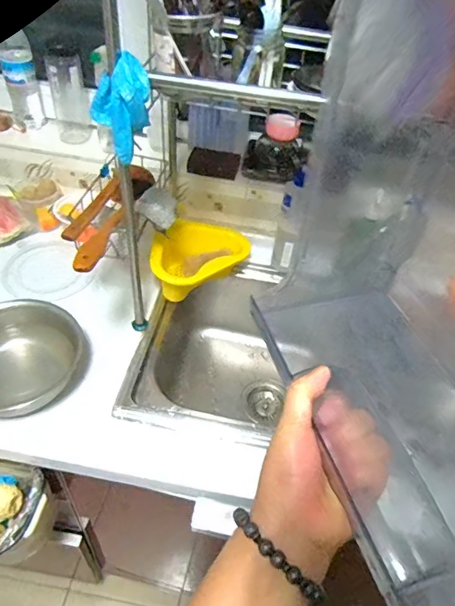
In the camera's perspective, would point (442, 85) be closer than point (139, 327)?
Yes

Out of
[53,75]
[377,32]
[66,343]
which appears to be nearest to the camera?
[377,32]

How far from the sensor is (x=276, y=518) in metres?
0.292

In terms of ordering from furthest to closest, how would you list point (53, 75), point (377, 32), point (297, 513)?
point (53, 75) → point (297, 513) → point (377, 32)

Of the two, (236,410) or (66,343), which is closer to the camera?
(66,343)

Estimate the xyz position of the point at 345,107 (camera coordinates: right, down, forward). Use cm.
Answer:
(7.9, -13.1, 29.8)

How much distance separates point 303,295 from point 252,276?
12.2 cm

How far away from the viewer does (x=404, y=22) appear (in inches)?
10.55

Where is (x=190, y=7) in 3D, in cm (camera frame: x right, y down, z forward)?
(-4.3, -33.9, 51.2)

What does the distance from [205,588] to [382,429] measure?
0.166 metres

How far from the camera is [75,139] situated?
3.203 ft

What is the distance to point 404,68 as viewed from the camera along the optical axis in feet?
0.949

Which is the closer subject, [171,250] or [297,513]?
[297,513]

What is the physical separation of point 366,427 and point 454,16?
0.912 ft

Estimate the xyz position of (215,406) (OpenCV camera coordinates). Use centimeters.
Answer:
(-2.5, 22.4, 96.4)

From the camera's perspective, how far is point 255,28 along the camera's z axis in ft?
1.667

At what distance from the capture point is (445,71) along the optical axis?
30.0 cm

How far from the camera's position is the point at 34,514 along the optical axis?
0.641 meters

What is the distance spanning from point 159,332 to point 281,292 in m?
0.306

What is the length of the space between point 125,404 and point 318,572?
0.478 m

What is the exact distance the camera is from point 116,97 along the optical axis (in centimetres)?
49.5

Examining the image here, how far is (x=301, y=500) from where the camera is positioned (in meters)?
0.299

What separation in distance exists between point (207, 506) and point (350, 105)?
0.643m
